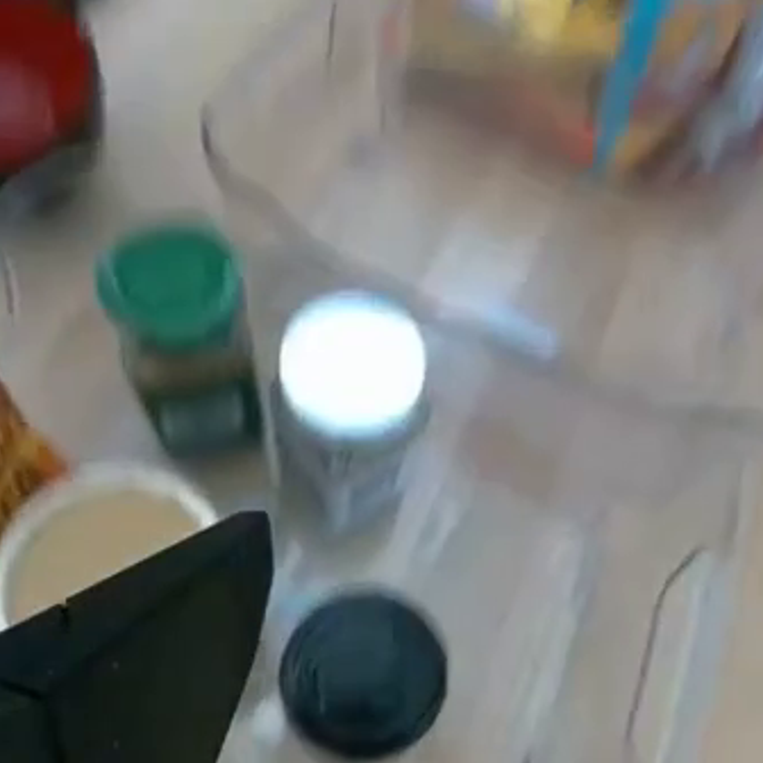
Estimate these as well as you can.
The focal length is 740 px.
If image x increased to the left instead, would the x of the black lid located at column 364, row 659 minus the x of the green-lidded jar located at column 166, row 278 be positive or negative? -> negative
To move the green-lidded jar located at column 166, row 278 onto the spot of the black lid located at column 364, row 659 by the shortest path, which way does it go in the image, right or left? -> right
